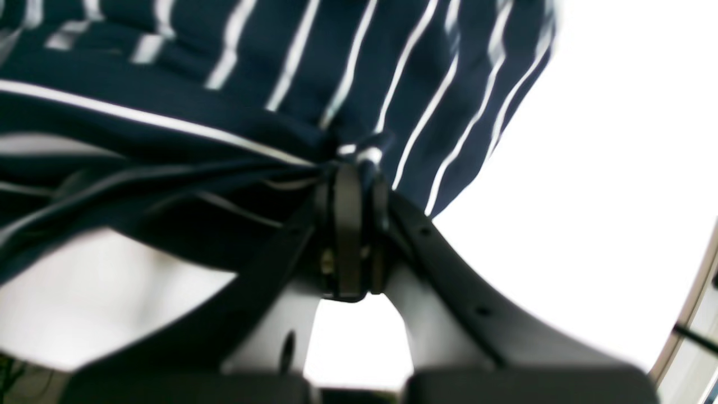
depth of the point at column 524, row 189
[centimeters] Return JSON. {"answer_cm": 20.8}
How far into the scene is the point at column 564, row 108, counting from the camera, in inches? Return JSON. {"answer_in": 7.8}
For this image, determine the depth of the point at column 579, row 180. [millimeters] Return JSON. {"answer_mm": 220}
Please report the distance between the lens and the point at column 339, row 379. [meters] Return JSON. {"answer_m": 0.201}
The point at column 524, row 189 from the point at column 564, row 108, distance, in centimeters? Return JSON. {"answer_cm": 5.7}
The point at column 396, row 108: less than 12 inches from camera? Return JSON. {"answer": true}
